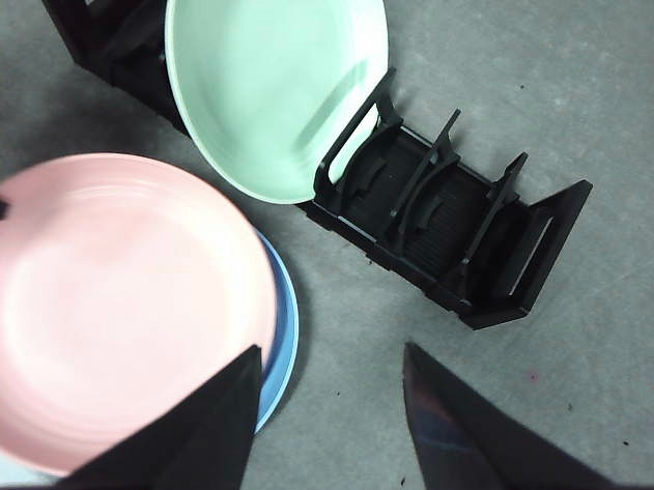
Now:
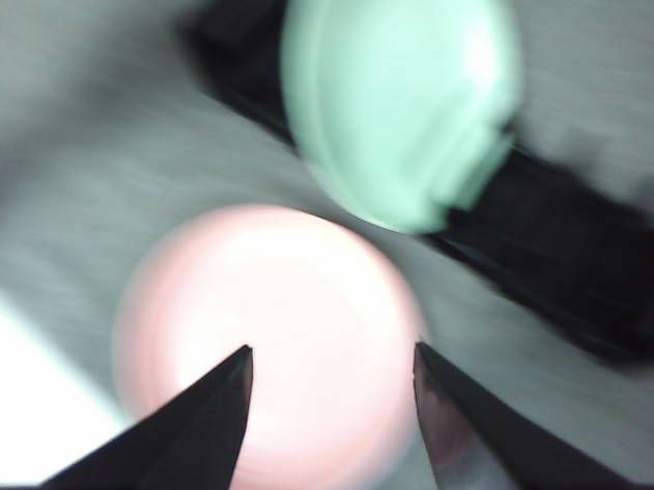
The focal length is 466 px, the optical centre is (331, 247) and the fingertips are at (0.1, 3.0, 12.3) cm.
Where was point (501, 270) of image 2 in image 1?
[367, 237]
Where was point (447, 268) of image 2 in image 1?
[323, 240]
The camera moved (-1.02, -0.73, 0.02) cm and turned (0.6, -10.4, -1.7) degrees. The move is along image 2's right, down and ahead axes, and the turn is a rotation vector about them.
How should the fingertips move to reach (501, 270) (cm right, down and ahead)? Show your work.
Same point in image 1: (367, 237)
Lens distortion: too large to triangulate
Estimated depth: about 34.7 cm
Right of the camera = (x - centre x) * depth / focal length = (501 - 331) * 34.7 / 466 = 12.7 cm
Down from the camera = (y - centre y) * depth / focal length = (270 - 247) * 34.7 / 466 = 1.7 cm
From the fingertips = (right, down, depth) - fingertips = (12.7, 1.7, 34.7) - (0.1, 3.0, 12.3) = (12.6, -1.3, 22.4) cm
Between the fingers? no
